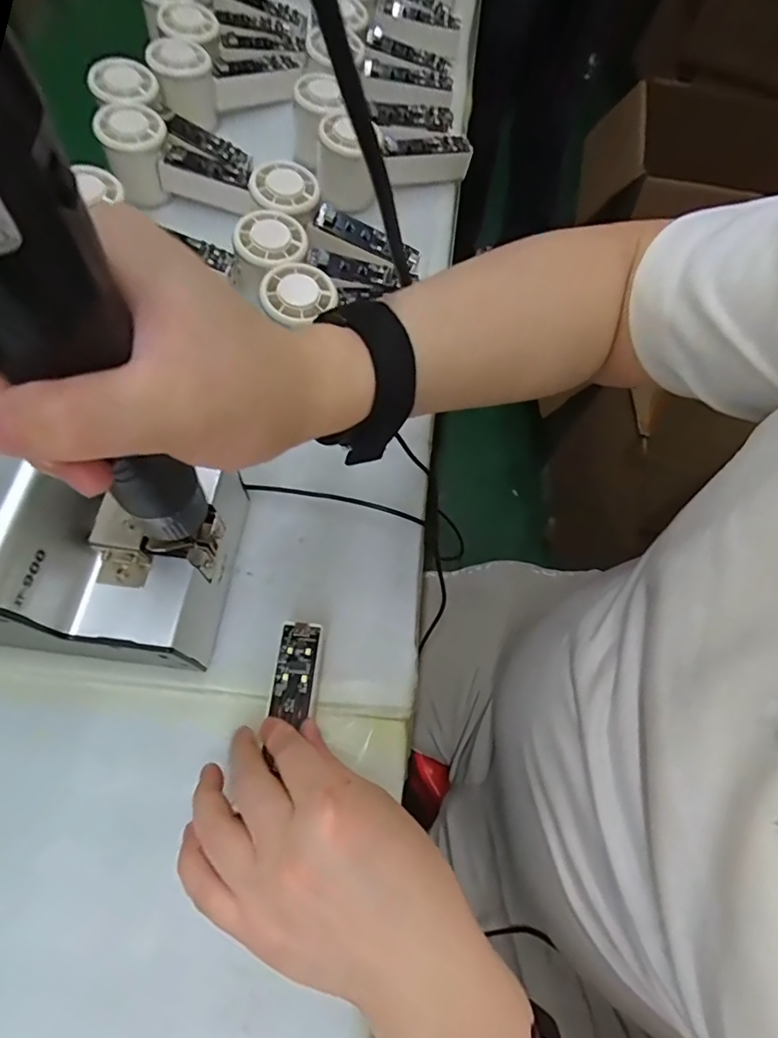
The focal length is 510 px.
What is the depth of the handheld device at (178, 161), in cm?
45.9
